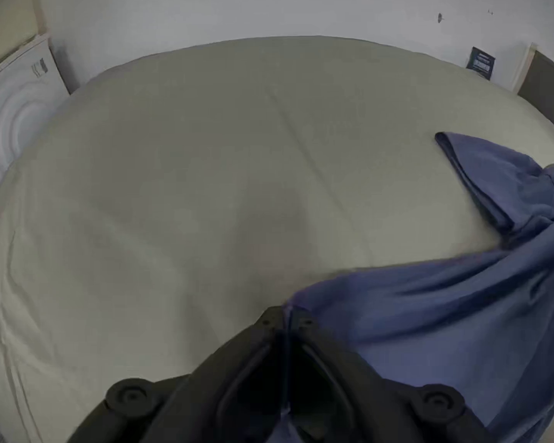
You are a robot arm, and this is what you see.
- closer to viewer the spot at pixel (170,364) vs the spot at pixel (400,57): The spot at pixel (170,364).
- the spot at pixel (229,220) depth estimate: 15.4 centimeters.
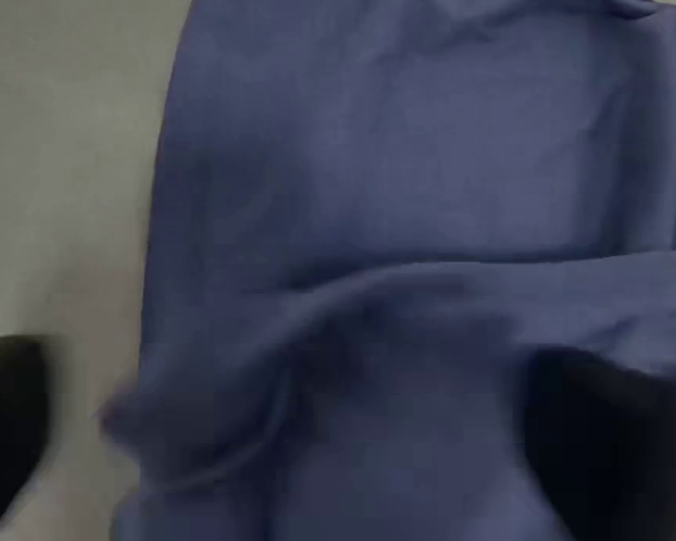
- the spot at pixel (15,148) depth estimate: 13.9 centimeters.
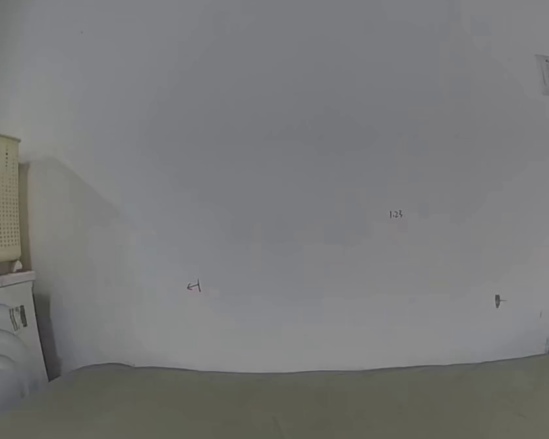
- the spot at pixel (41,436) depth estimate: 63.7 centimeters.
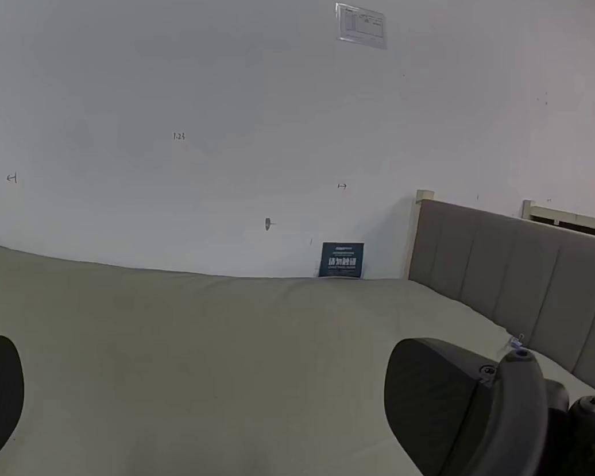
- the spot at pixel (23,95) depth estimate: 78.5 centimeters.
